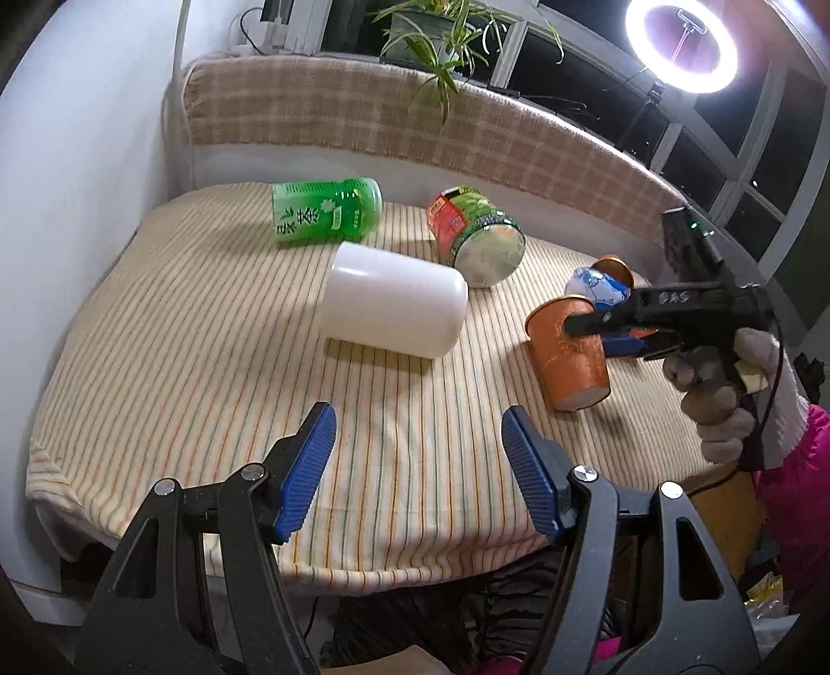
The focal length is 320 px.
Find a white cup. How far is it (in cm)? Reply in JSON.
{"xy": [382, 298], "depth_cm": 20.7}
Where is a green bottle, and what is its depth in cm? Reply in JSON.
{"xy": [338, 207], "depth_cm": 30.2}
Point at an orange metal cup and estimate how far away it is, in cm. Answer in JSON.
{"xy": [571, 371], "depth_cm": 23.0}
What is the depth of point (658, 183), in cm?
42.8
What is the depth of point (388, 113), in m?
0.360
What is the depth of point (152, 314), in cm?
20.9
